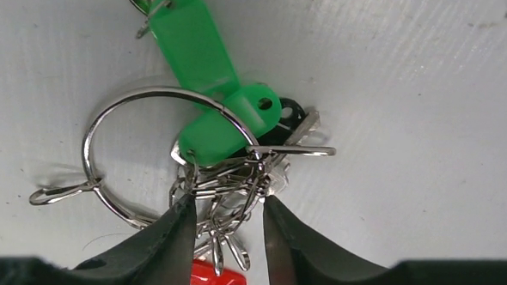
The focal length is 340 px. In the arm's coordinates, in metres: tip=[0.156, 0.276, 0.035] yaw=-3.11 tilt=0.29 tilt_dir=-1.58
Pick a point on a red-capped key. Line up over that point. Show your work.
Red-capped key: pixel (230, 282)
Going straight down, the gripper lands at: (229, 190)
Gap right in the image ≈ 0.000 m
Gap up in the image ≈ -0.081 m
Image right, in the arm's axes = (cos(yaw), sin(yaw)) = (cos(-3.11), sin(-3.11)) = (-1.000, -0.032)
Image up, in the arm's axes = (-sin(yaw), cos(yaw)) = (0.032, -1.000)
Move = gap right * image right + gap up * image up = 0.000 * (-1.000, -0.032) + (-0.081) * (0.032, -1.000) = (-0.003, 0.081) m
New position = tip + move = (0.156, 0.276) + (-0.003, 0.081) = (0.153, 0.357) m
Distance to move = sqrt((-0.003)^2 + 0.081^2) = 0.081 m
Lined up already (within 0.02 m)? 0.081 >= 0.02, so no
